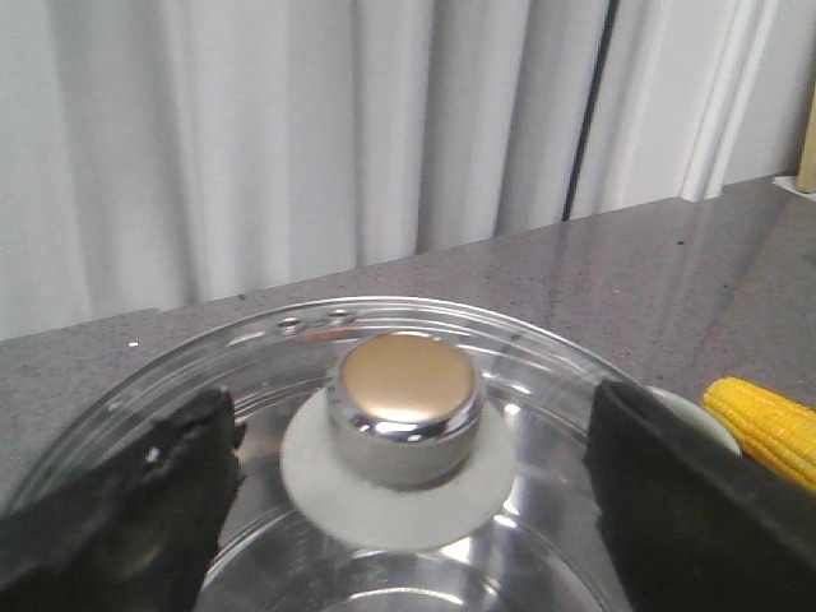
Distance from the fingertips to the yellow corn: 0.377 m.
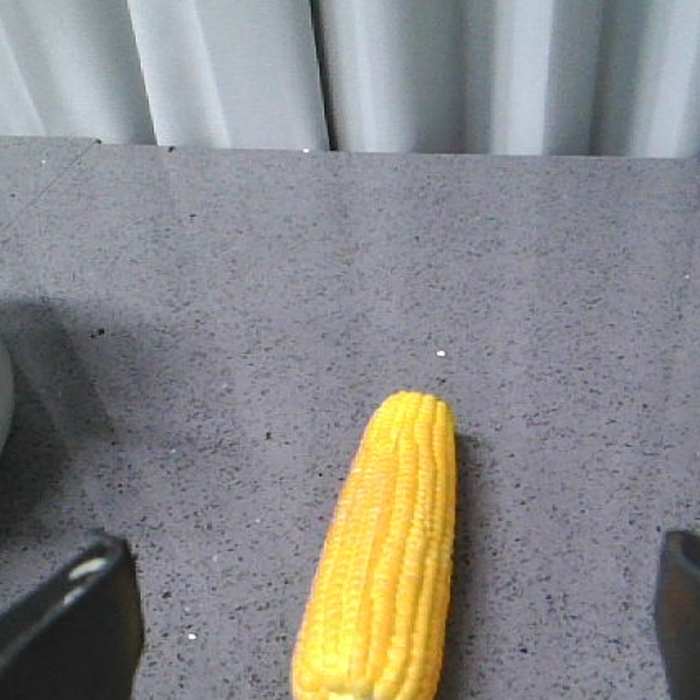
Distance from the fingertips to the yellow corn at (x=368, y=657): 0.160 m.
